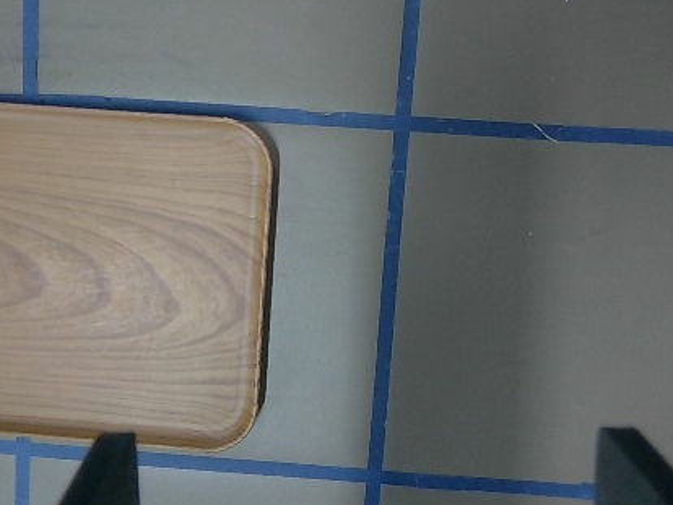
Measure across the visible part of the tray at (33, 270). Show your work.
True size ≈ 22.3 cm
Edges: (20, 431), (43, 107)
Size in pixels = √((43 − 20)² + (431 − 107)²) = 325 px
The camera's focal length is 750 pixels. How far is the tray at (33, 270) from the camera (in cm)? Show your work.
Distance from the camera = focal length × true size / size in pixels = 750 × 22.3 / 325 = 51.5 cm
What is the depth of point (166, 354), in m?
0.507
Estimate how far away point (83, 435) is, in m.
0.516
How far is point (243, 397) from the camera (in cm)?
50.8
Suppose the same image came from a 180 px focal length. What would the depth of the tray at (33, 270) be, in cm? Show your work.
Distance from the camera = focal length × true size / size in pixels = 180 × 22.3 / 325 = 12.4 cm
